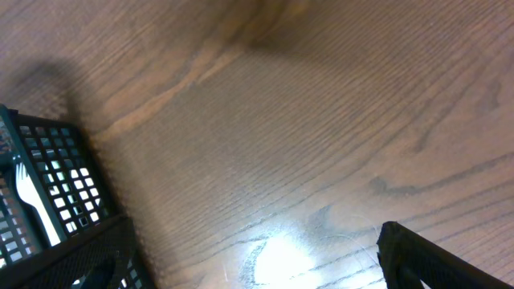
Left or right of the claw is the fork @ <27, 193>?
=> That's left.
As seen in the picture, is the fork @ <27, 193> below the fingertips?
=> Nope.
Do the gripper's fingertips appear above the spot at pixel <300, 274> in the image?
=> Yep.
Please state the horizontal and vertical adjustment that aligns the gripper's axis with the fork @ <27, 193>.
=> It's 10.7 in left and 4.3 in down in the gripper's frame.
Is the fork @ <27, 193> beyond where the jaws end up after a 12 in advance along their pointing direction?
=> nope
